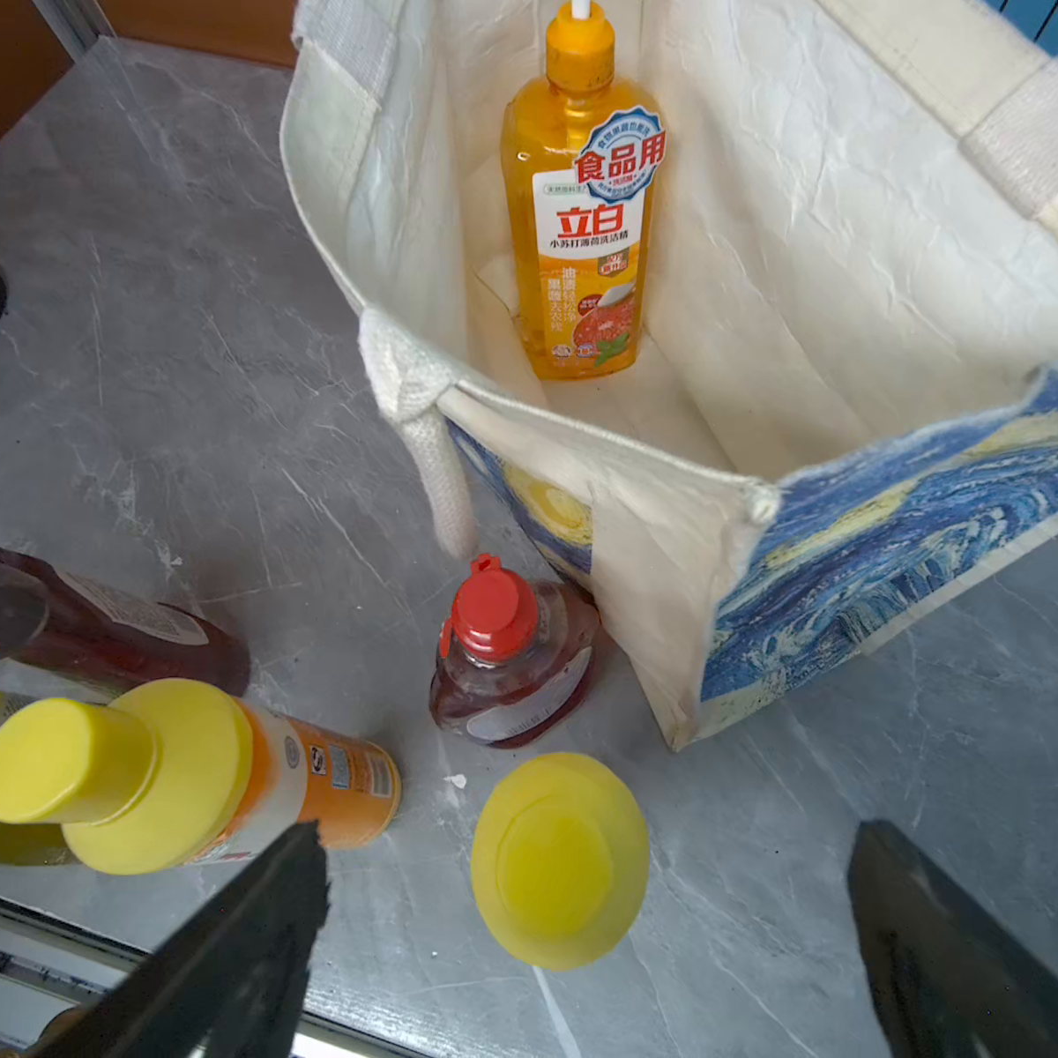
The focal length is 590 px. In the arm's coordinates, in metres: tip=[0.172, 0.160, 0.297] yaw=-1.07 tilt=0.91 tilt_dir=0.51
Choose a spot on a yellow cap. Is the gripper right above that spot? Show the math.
Yellow cap: at (563, 831)
Spot straight below the gripper: (596, 842)
Gap right in the picture ≈ -0.008 m
Gap up in the picture ≈ 0.002 m
Picture right, in the arm's axes = (cos(yaw), sin(yaw)) = (cos(-1.07), sin(-1.07)) = (0.480, -0.877)
Picture up, in the arm's axes = (-sin(yaw), cos(yaw)) = (0.877, 0.480)
Move = gap right * picture right + gap up * picture up = -0.008 * (0.480, -0.877) + 0.002 * (0.877, 0.480) = (-0.002, 0.008) m
Goal = tip + move = (0.172, 0.160) + (-0.002, 0.008) = (0.170, 0.168) m
Distance to move = sqrt((-0.002)^2 + 0.008^2) = 0.008 m
Lined up (within 0.02 m)? 0.008 < 0.02, so yes
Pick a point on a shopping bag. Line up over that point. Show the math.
Shopping bag: at (963, 302)
Spot straight below the gripper: (596, 842)
Gap right in the picture ≈ 0.132 m
Gap up in the picture ≈ 0.162 m
Picture right, in the arm's axes = (cos(yaw), sin(yaw)) = (cos(-1.07), sin(-1.07)) = (0.480, -0.877)
Picture up, in the arm's axes = (-sin(yaw), cos(yaw)) = (0.877, 0.480)
Move = gap right * picture right + gap up * picture up = 0.132 * (0.480, -0.877) + 0.162 * (0.877, 0.480) = (0.205, -0.038) m
Goal = tip + move = (0.172, 0.160) + (0.205, -0.038) = (0.377, 0.122) m
Distance to move = sqrt(0.205^2 + (-0.038)^2) = 0.208 m
Lined up to begin with (within 0.02 m)? 0.208 >= 0.02, so no
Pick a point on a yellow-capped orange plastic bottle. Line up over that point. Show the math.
Yellow-capped orange plastic bottle: at (581, 122)
Spot straight below the gripper: (596, 842)
Gap right in the picture ≈ -0.009 m
Gap up in the picture ≈ 0.315 m
Picture right, in the arm's axes = (cos(yaw), sin(yaw)) = (cos(-1.07), sin(-1.07)) = (0.480, -0.877)
Picture up, in the arm's axes = (-sin(yaw), cos(yaw)) = (0.877, 0.480)
Move = gap right * picture right + gap up * picture up = -0.009 * (0.480, -0.877) + 0.315 * (0.877, 0.480) = (0.272, 0.159) m
Goal = tip + move = (0.172, 0.160) + (0.272, 0.159) = (0.444, 0.319) m
Distance to move = sqrt(0.272^2 + 0.159^2) = 0.315 m
Lined up to begin with (within 0.02 m)? 0.315 >= 0.02, so no
